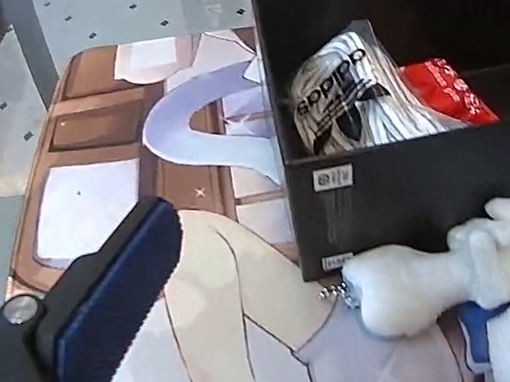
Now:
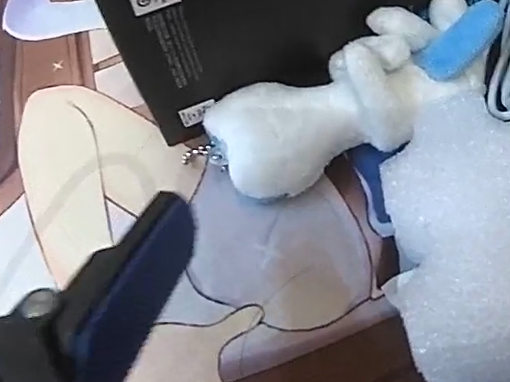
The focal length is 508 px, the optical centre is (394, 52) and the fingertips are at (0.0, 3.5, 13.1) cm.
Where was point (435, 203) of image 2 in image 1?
out of view
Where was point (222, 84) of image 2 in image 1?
[361, 241]
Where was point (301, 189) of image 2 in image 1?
[417, 331]
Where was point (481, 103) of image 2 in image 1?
out of view
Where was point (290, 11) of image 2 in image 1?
[426, 192]
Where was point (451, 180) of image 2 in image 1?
out of view
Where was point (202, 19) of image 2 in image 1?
[363, 197]
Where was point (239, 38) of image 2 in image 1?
[381, 207]
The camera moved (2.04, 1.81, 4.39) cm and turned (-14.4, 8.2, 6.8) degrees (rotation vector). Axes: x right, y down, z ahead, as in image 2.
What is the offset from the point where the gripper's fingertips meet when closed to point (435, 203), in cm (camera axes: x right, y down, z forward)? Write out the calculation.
Match in image 1: out of view, so can't triangulate
Depth ≈ 11.1 cm
Right of the camera = (x − centre x) × depth / focal length = (435 − 394) × 11.1 / 508 = 0.9 cm
Down from the camera = (y − centre y) × depth / focal length = (203 − 52) × 11.1 / 508 = 3.3 cm
From the fingertips = (right, down, depth) − fingertips = (0.9, 3.3, 11.1) − (0.0, 3.5, 13.1) = (0.9, -0.2, -2.0) cm
If I closed now, would that point be between the fingertips? yes
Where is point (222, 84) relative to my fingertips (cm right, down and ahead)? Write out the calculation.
Match in image 1: (361, 241)
Lens distortion: too large to triangulate
Depth ≈ 15.3 cm
Right of the camera ≈ -5.4 cm
Down from the camera ≈ 1.0 cm
From the fingertips = (right, down, depth) − fingertips = (-5.4, 1.0, 15.3) − (0.0, 3.5, 13.1) = (-5.4, -2.5, 2.2) cm
If I closed now, would that point be between the fingertips? no
